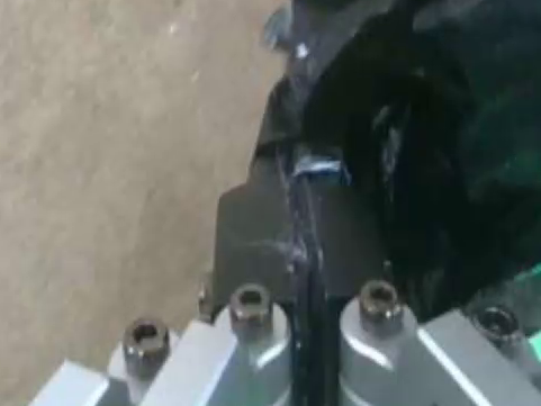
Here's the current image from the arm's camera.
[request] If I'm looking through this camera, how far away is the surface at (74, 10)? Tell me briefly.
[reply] It's 442 millimeters away.
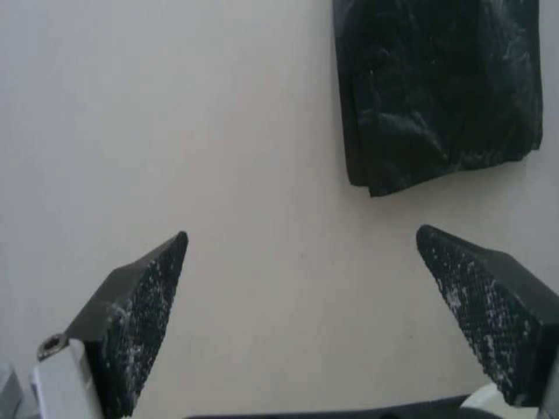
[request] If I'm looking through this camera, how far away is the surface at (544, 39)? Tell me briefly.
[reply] It's 418 millimeters away.
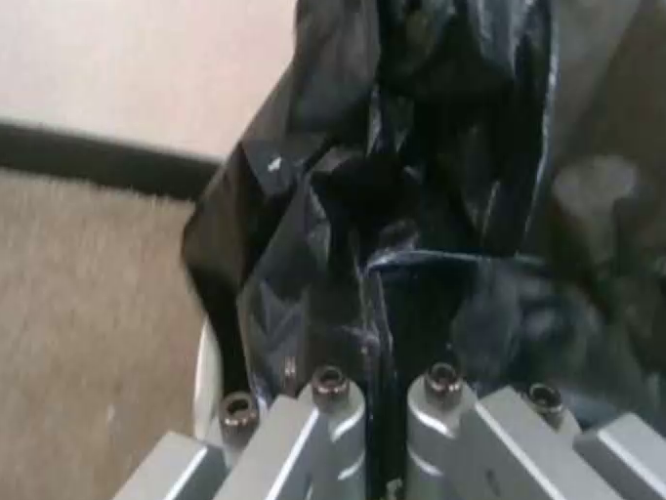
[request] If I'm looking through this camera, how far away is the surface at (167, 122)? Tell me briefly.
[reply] It's 546 millimeters away.
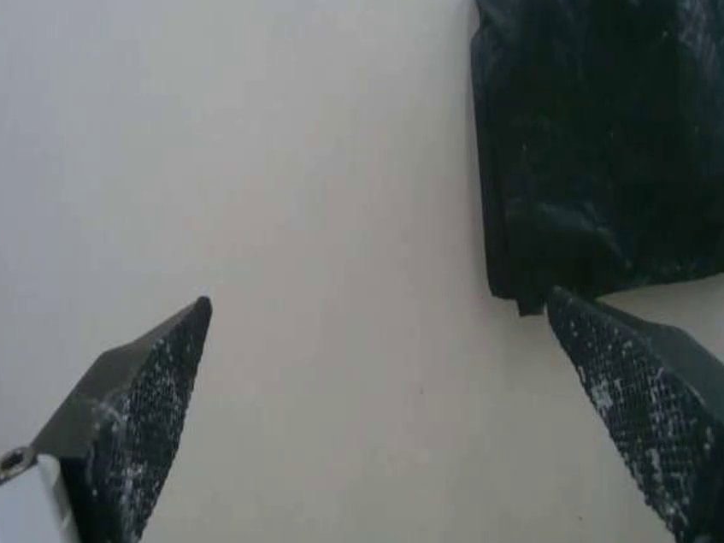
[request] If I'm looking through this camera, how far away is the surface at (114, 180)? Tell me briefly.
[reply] It's 488 millimeters away.
